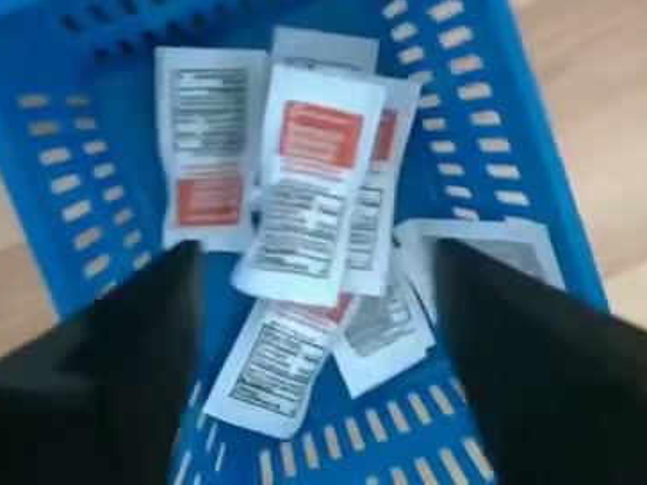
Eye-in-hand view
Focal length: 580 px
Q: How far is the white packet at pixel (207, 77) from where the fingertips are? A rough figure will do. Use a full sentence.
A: The distance separating the white packet at pixel (207, 77) from the fingertips is 0.08 metres.
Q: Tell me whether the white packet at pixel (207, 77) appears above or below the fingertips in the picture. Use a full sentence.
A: In the picture, the white packet at pixel (207, 77) is above the fingertips.
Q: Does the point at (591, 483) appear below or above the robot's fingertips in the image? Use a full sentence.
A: In the image, the point at (591, 483) is below the robot's fingertips.
